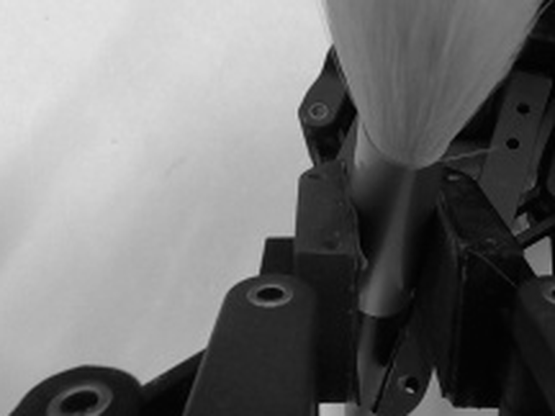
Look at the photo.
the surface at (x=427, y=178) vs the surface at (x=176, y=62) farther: the surface at (x=176, y=62)
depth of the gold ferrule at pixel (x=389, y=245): 96 mm
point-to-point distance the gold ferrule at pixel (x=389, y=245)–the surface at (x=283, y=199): 187 mm
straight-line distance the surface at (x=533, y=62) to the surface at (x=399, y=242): 76 mm
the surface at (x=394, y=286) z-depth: 102 mm
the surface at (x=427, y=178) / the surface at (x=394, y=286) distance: 24 mm
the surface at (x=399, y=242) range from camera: 96 mm
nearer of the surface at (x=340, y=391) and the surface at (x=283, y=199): the surface at (x=340, y=391)
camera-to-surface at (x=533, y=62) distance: 138 mm
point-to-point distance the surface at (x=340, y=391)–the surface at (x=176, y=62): 276 mm
